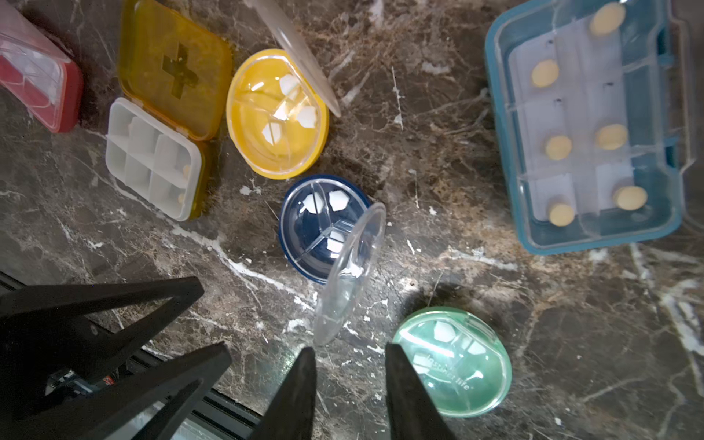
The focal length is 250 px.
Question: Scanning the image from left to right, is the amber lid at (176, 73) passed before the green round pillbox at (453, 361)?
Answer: Yes.

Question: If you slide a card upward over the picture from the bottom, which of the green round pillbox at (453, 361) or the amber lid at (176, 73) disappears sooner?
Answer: The green round pillbox.

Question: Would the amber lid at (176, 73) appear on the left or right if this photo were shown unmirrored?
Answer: Left.

